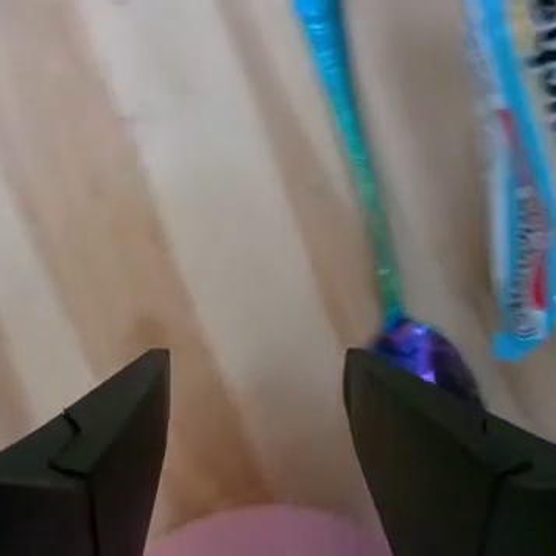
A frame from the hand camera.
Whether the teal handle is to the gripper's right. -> Yes
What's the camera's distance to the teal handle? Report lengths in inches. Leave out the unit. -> 6.9
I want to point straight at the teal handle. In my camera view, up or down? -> up
